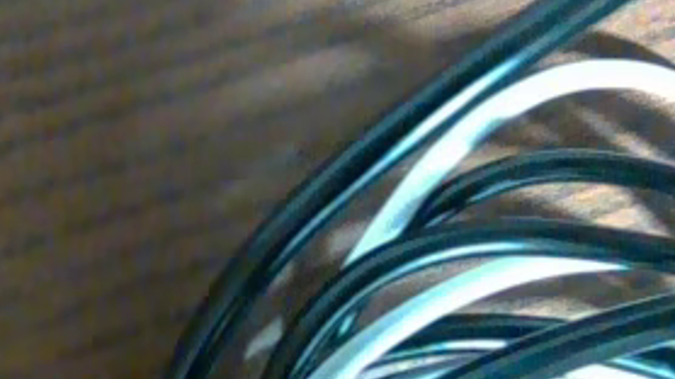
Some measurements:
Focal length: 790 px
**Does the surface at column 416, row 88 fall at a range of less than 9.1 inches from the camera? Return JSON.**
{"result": true}

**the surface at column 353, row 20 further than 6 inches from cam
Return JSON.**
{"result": false}

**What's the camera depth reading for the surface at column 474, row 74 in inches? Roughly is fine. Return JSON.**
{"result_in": 4}

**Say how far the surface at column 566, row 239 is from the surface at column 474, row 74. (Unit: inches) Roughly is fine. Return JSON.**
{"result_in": 1}

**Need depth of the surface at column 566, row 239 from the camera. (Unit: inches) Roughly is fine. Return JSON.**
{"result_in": 4}

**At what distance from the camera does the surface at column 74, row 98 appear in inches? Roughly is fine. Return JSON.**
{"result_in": 3}

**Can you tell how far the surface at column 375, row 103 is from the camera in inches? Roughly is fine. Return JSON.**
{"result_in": 4}

